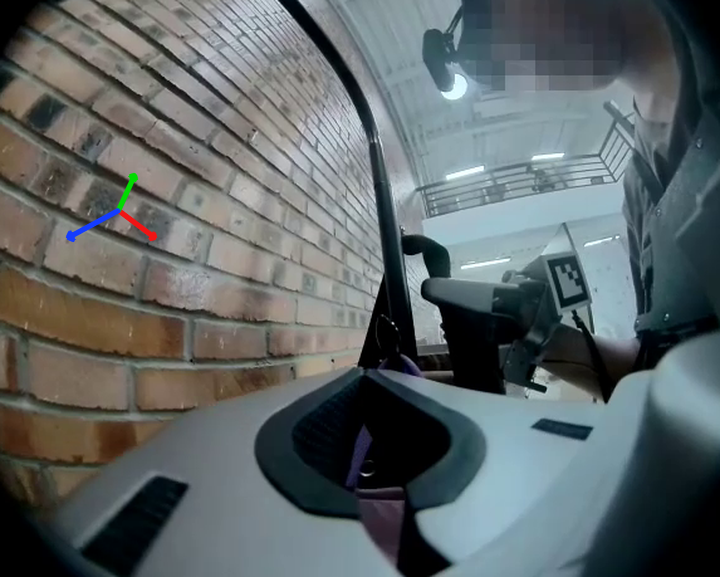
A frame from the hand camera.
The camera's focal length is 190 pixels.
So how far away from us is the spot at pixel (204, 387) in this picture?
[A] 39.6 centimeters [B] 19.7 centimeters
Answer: B
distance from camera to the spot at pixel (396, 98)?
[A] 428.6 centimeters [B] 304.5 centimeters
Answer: B
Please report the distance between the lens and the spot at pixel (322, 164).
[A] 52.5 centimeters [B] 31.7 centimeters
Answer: A
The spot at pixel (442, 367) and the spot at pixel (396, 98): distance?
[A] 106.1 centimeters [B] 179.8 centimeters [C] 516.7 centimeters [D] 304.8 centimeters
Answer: C
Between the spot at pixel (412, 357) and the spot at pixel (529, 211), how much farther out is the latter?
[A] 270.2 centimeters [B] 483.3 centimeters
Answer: A
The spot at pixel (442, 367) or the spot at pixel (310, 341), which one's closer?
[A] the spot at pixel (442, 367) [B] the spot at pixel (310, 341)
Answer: B
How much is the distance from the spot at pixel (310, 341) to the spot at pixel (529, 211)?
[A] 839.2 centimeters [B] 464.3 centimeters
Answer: B
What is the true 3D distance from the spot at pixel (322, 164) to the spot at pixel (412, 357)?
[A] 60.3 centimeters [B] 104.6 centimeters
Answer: A
